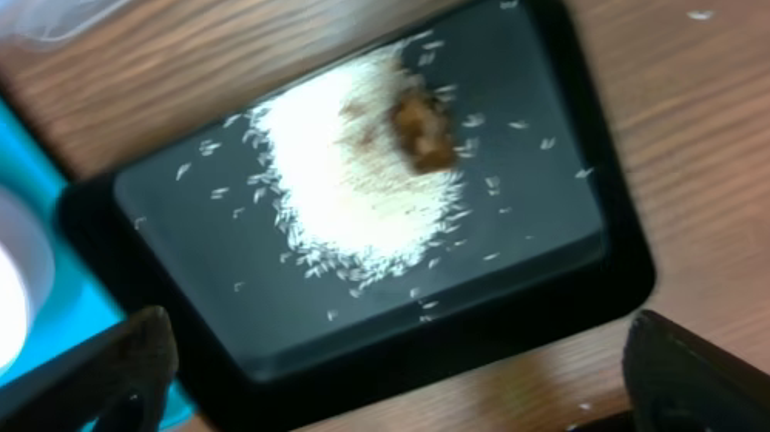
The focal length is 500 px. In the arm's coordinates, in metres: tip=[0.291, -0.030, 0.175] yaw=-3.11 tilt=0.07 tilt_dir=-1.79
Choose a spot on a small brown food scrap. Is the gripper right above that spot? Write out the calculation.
Small brown food scrap: at (420, 121)
Going straight down, the gripper lands at: (393, 101)
Gap right in the image ≈ 0.013 m
Gap up in the image ≈ -0.006 m
Image right, in the arm's axes = (cos(yaw), sin(yaw)) = (cos(-3.11), sin(-3.11)) = (-1.000, -0.032)
Image up, in the arm's axes = (-sin(yaw), cos(yaw)) = (0.032, -1.000)
Move = gap right * image right + gap up * image up = 0.013 * (-1.000, -0.032) + (-0.006) * (0.032, -1.000) = (-0.013, 0.006) m
Goal = tip + move = (0.291, -0.030) + (-0.013, 0.006) = (0.278, -0.024) m
Distance to move = sqrt((-0.013)^2 + 0.006^2) = 0.014 m
Lined up (within 0.02 m)? 0.014 < 0.02, so yes
